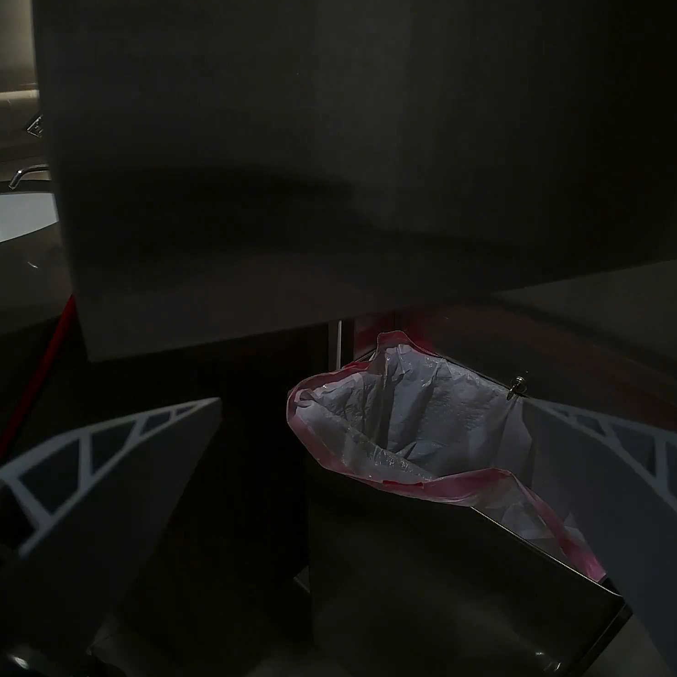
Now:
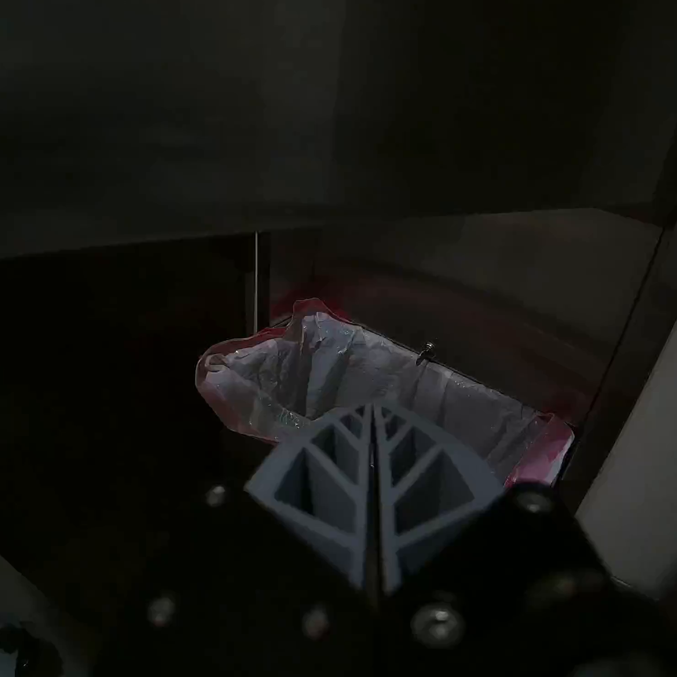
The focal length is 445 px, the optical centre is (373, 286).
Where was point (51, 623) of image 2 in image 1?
[121, 649]
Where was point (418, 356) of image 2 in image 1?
[508, 391]
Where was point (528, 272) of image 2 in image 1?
[627, 304]
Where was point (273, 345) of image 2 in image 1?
[359, 379]
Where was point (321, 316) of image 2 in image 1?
[403, 348]
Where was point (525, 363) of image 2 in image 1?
[623, 398]
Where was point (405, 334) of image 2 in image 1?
[492, 367]
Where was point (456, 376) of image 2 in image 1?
[549, 411]
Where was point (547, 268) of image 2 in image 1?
[647, 299]
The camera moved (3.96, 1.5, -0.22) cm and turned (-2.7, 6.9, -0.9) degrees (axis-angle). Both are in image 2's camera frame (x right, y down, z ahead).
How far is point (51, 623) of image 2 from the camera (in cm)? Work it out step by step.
Same point in image 1: (121, 649)
Lens distortion: too large to triangulate
Depth by eye ≈ 74.0 cm
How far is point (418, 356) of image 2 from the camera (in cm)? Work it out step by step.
Same point in image 1: (508, 391)
Lens distortion: small
Without the rotation = (508, 391) rotated by (2.7, -6.9, 0.9) degrees = (449, 368)
Parallax in x = 449 - 418 = 31 px
Pixels from centre = 449 - 373 = 76 px
Depth = (focal length × move right - pixels from centre × move ahead) / parallax = (445 × 3.96 - 76 × (-0.22)) / 31 = (1762.2 - (-16.72)) / 31 = 1778.92 / 31 = 57.4 cm
